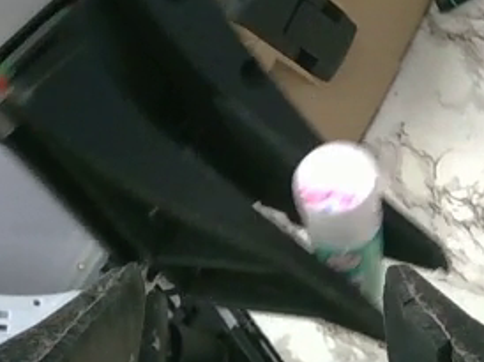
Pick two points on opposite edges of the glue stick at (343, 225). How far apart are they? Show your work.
Actual size ≈ 2.0 cm
Opposite edges: (306, 228), (382, 222)
Apparent size = √((382 - 306)² + (228 - 222)²) = 76 px
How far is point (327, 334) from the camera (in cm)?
57.0
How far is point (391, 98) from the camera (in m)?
0.607
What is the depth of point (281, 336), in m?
0.604
